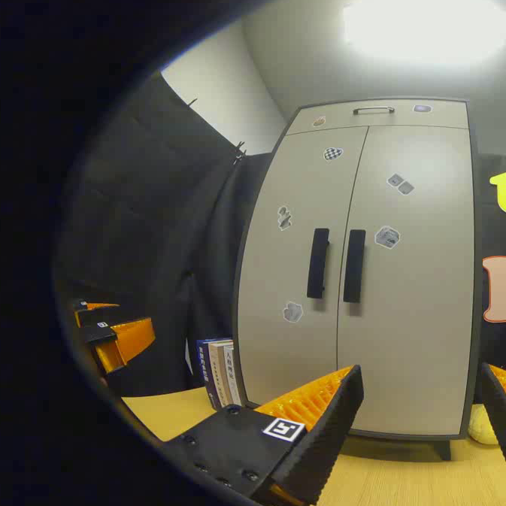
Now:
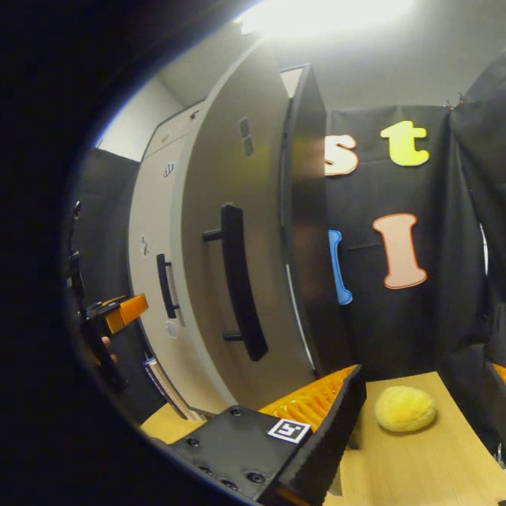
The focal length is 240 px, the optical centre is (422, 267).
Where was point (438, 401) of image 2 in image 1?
out of view
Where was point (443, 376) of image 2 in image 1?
out of view
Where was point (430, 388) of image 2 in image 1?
hidden
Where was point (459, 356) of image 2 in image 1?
out of view
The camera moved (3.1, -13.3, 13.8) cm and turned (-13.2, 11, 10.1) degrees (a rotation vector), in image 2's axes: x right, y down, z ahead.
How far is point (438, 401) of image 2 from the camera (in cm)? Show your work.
Same point in image 1: out of view, so can't triangulate
Depth by eye ~ 61.0 cm
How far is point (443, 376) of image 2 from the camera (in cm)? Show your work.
Same point in image 1: out of view, so can't triangulate
Depth by eye ~ 90.2 cm
